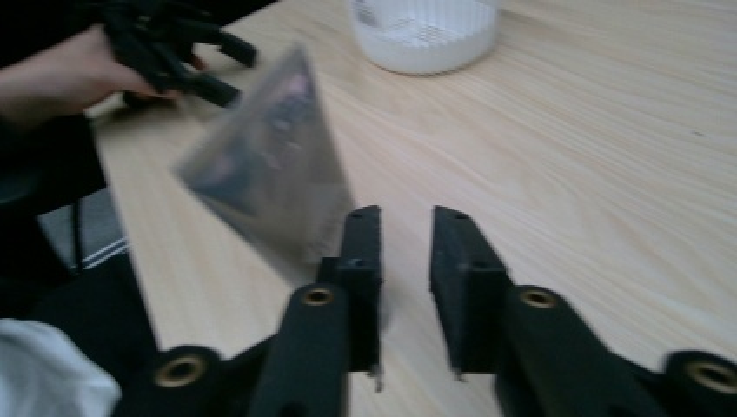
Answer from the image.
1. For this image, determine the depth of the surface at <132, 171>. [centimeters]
around 35.2 cm
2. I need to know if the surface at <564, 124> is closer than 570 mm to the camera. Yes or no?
yes
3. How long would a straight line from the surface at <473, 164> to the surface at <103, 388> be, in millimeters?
around 339 mm
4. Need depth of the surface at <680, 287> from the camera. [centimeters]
around 19.2 cm
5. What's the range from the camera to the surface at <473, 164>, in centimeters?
around 27.3 cm
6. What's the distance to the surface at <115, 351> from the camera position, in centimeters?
around 32.2 cm
